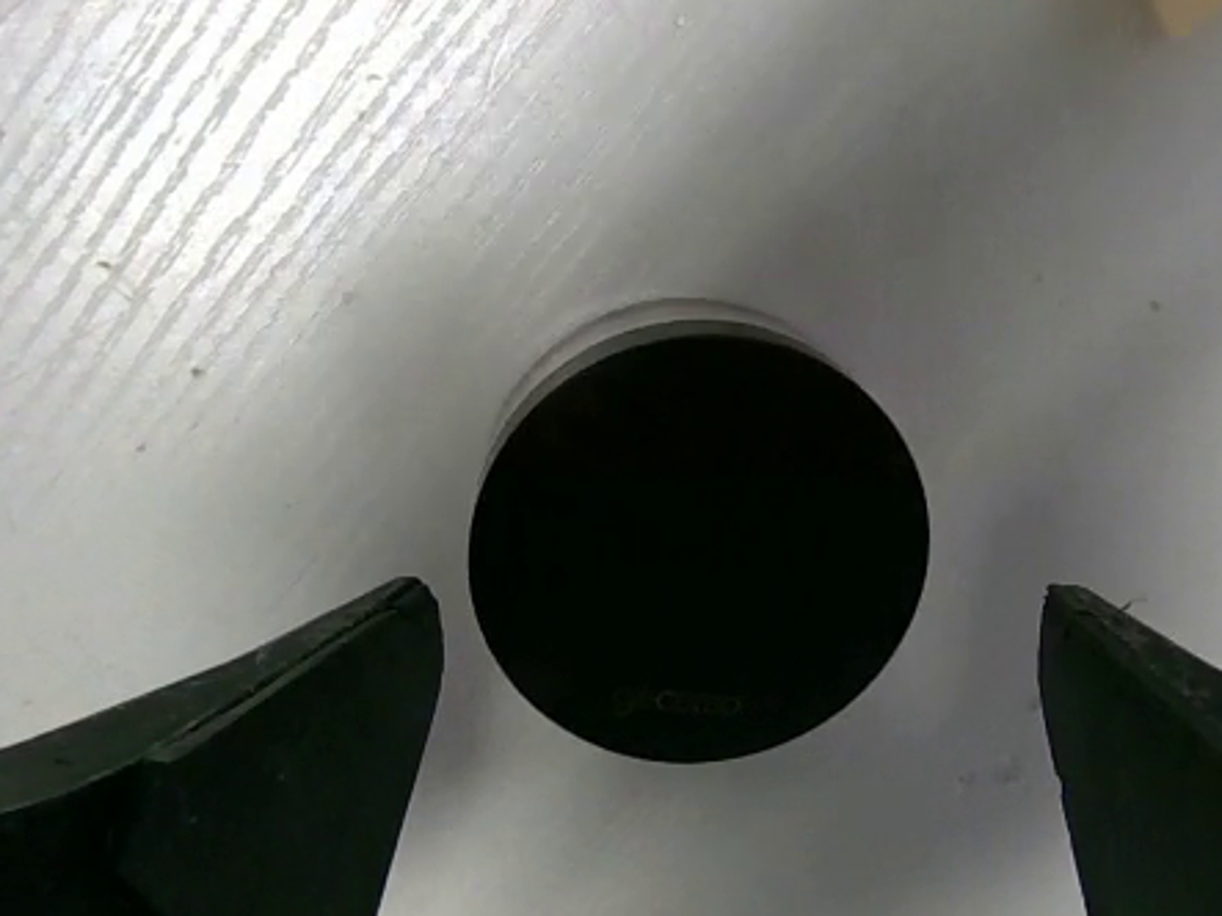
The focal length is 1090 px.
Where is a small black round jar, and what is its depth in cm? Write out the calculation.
Pixel: (699, 547)
Edges: (562, 728), (819, 355)
Size in pixels = sqrt((819 - 562)**2 + (728 - 355)**2) = 453 px
Physical size ~ 6.3 cm
Depth = focal length * physical size / size in pixels = 1090 * 6.3 / 453 = 15.2 cm
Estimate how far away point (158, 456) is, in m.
0.152
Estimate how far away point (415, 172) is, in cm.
14.7
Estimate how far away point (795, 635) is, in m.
0.152
